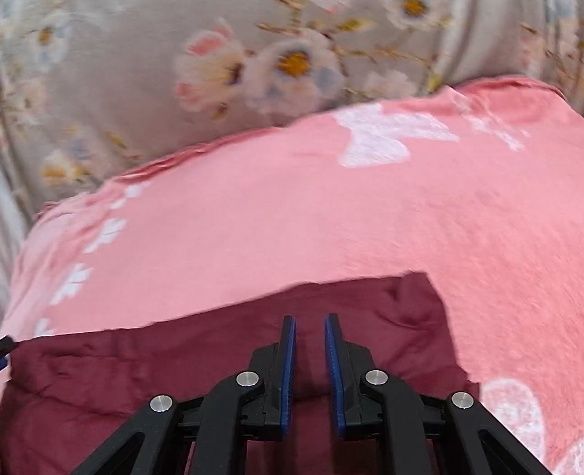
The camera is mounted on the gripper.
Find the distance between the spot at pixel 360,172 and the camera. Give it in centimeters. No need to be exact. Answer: 37 centimeters.
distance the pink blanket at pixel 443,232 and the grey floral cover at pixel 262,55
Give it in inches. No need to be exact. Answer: 19 inches.
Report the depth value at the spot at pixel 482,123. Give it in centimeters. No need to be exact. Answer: 43 centimeters.
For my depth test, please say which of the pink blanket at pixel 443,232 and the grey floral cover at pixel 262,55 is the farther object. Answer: The grey floral cover.
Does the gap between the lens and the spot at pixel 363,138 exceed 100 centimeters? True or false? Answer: False.
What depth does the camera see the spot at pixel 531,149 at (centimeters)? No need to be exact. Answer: 30 centimeters.
